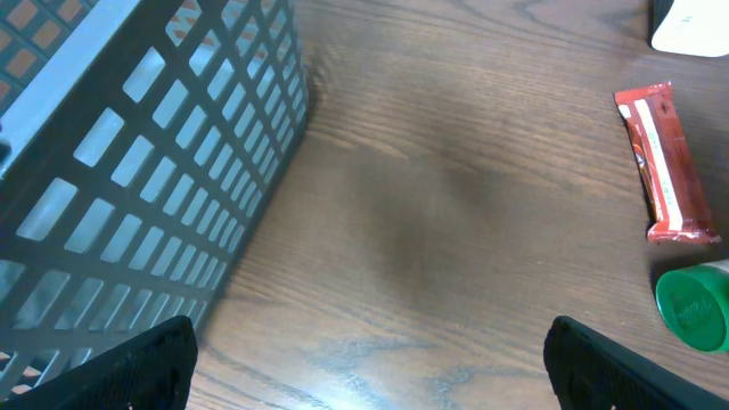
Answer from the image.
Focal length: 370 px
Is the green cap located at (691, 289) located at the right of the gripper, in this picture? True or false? true
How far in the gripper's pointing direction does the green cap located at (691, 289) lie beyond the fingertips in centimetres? 16.2
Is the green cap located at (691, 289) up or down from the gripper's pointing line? down
